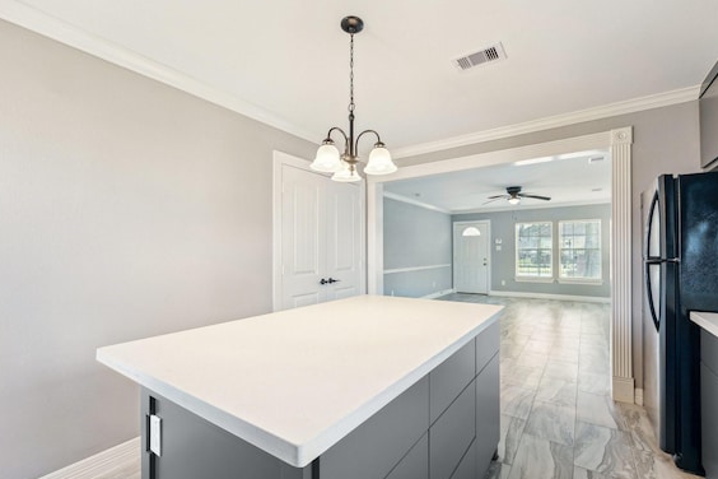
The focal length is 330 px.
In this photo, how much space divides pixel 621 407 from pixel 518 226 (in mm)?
6771

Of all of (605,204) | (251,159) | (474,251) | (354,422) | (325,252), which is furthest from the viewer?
(474,251)

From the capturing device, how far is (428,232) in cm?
839

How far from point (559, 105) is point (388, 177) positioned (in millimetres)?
1845

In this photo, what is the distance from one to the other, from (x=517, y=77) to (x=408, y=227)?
5.23 meters

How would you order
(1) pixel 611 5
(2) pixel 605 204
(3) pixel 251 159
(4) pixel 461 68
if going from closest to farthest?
(1) pixel 611 5
(4) pixel 461 68
(3) pixel 251 159
(2) pixel 605 204

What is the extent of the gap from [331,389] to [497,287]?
9.15 metres

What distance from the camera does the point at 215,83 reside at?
246cm

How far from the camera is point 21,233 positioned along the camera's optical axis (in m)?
1.70

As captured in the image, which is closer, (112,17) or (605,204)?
(112,17)

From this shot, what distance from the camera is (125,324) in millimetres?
2021

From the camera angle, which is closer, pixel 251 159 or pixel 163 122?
pixel 163 122

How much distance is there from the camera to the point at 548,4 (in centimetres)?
166

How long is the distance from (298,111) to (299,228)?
106 cm

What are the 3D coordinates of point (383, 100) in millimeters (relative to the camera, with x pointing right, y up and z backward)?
(206, 1114, -2701)

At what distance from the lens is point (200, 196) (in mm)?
2447

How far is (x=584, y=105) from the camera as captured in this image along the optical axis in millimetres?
2713

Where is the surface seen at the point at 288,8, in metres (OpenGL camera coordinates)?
(-0.35, 1.17, -1.73)

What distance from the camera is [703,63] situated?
6.91ft

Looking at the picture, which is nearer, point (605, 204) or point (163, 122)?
point (163, 122)

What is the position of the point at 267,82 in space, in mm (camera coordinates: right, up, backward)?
(-648, 1126, -2451)

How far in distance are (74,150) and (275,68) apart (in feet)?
4.13

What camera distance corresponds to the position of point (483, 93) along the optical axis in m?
2.56
